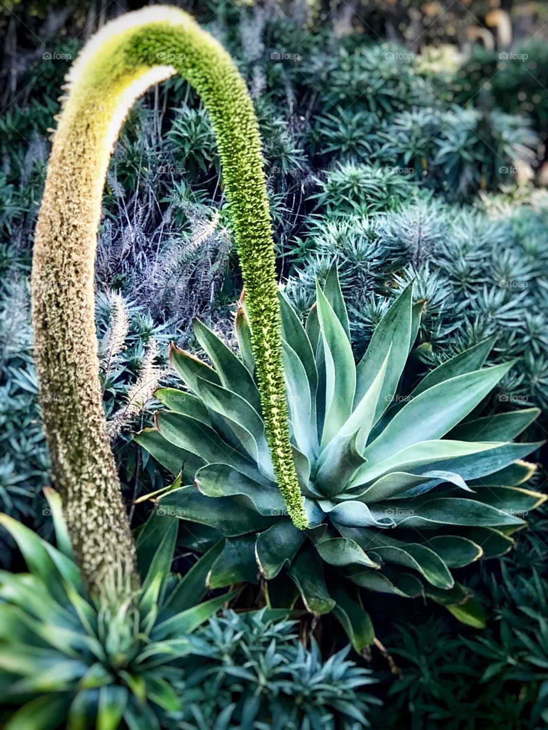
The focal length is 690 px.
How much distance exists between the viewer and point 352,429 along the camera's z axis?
5.54 feet

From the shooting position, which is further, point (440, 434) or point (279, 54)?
point (279, 54)

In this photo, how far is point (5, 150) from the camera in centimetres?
202

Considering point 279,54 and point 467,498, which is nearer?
point 467,498

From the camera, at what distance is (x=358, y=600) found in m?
1.63

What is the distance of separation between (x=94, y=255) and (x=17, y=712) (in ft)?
3.04

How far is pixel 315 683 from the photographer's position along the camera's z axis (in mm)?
1413

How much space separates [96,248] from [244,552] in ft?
2.71

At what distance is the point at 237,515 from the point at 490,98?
2.23m

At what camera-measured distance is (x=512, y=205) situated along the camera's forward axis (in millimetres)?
2621

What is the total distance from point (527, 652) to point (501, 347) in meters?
0.91

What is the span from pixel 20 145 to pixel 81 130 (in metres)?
0.69

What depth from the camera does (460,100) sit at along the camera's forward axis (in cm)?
281

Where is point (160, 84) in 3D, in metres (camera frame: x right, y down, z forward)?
(-0.33, -0.81, 1.99)

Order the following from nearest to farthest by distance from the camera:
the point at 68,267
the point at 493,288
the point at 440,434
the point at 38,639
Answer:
the point at 38,639
the point at 68,267
the point at 440,434
the point at 493,288

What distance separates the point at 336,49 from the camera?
8.43 ft

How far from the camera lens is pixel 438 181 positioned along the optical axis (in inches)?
98.6

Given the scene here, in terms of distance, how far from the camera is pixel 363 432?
1.72 meters

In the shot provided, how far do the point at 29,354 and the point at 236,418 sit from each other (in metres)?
0.52

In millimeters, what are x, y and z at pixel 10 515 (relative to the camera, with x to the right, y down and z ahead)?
(-597, 341, 1556)

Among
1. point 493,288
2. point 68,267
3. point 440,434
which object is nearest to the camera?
point 68,267

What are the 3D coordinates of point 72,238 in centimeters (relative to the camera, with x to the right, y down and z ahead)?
(-43, -27, 148)

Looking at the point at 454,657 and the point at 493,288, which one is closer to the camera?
the point at 454,657
